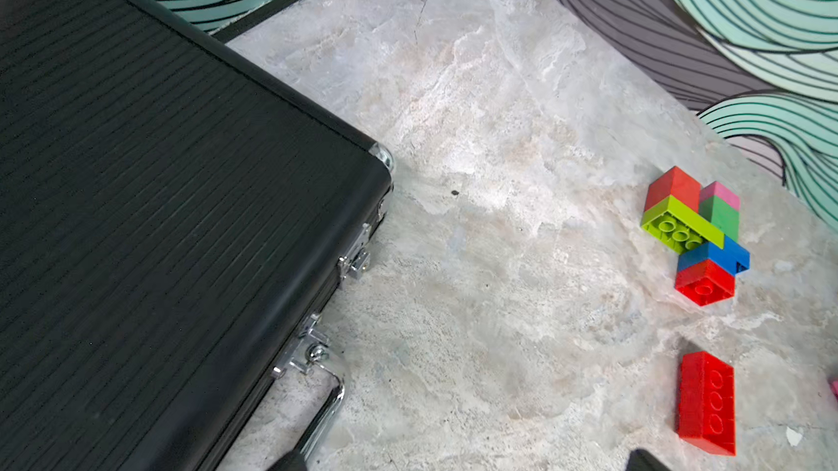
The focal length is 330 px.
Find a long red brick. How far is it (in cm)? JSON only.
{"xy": [708, 404], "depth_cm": 25.3}
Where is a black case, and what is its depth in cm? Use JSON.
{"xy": [152, 225], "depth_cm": 13.3}
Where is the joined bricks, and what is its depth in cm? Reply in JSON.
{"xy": [694, 234], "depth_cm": 31.2}
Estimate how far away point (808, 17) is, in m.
0.358
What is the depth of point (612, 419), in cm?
24.2
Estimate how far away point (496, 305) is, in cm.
24.2
